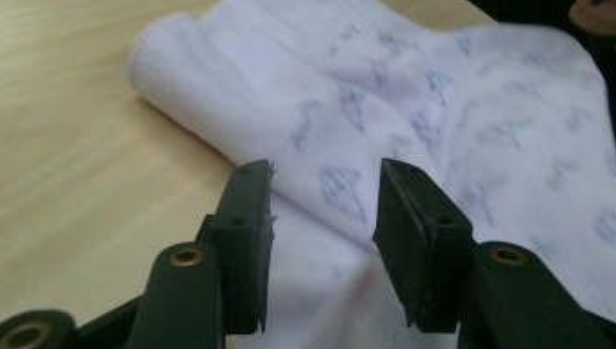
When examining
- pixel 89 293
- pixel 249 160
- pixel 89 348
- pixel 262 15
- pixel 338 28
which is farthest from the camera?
pixel 338 28

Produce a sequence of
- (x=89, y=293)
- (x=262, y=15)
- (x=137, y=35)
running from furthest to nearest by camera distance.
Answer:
(x=262, y=15), (x=137, y=35), (x=89, y=293)

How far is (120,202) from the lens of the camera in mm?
151

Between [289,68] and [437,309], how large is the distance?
6.83 inches

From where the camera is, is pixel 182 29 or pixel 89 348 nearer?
pixel 89 348

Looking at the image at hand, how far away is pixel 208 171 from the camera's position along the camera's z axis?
0.177 m

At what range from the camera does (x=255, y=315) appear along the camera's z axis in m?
0.076

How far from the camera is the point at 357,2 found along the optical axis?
30.9 centimetres

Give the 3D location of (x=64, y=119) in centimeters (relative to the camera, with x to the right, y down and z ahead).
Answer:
(-10.4, -2.4, 16.1)

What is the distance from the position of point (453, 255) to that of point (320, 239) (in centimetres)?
9.4

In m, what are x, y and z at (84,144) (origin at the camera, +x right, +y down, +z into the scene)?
(-0.093, -0.013, 0.158)

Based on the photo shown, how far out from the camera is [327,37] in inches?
10.49

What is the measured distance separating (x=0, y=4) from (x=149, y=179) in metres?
0.121

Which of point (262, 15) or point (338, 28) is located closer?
point (262, 15)

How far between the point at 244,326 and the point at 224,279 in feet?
0.034

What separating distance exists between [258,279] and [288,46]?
0.190 meters

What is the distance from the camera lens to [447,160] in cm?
23.2

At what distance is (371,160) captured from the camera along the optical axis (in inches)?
7.89

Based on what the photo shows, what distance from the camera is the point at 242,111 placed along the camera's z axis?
0.175 m

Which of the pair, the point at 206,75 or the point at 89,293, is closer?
the point at 89,293

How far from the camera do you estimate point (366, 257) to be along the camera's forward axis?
0.167 meters

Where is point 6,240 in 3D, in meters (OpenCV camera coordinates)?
(-0.102, 0.022, 0.127)

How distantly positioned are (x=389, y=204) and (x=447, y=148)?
0.155 metres
